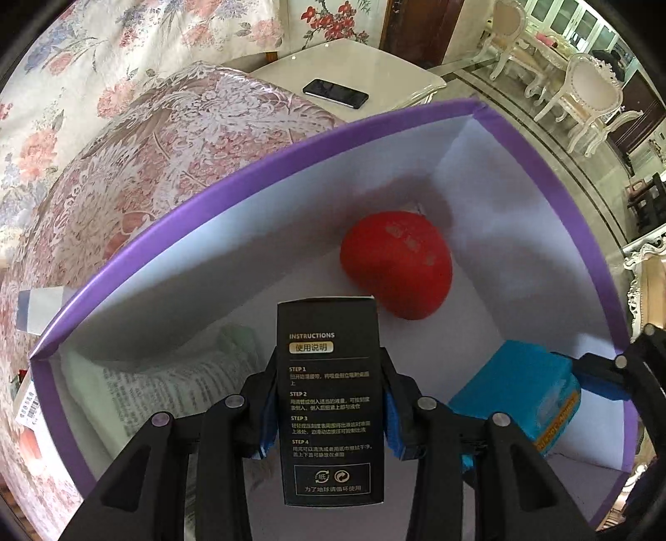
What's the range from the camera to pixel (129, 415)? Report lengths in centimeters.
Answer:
Approx. 6.7 centimetres.
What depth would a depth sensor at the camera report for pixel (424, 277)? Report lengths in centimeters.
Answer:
Approx. 13.6 centimetres.
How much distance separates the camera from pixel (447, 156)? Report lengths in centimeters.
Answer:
Approx. 13.0 centimetres.
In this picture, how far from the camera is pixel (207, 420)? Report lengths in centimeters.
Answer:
Approx. 6.4 centimetres.
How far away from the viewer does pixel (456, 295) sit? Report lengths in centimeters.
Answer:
Approx. 17.1 centimetres.
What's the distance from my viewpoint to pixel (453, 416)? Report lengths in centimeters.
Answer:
Approx. 6.6 centimetres.
